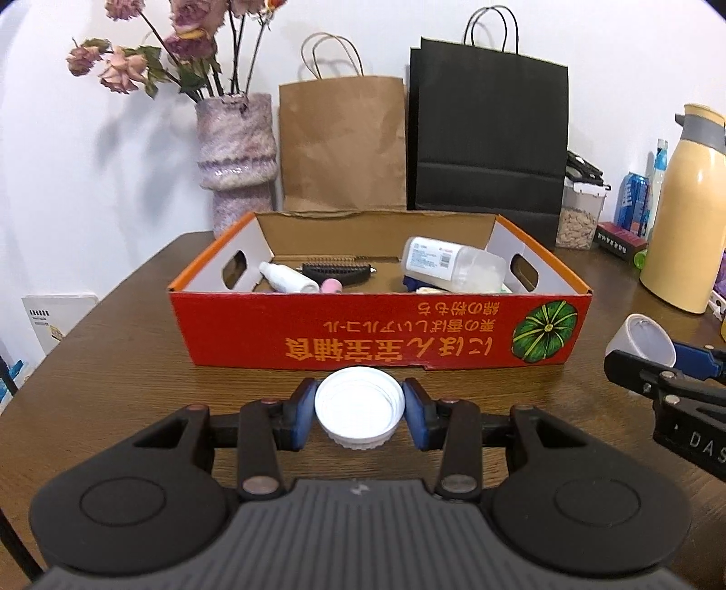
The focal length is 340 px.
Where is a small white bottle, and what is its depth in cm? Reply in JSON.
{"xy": [452, 267], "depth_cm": 27.8}
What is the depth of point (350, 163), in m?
0.498
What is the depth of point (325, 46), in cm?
45.7
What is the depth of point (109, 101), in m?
0.468
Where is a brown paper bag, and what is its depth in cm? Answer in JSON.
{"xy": [341, 128], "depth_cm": 47.9}
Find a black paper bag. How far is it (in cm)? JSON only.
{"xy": [488, 113], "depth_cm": 42.1}
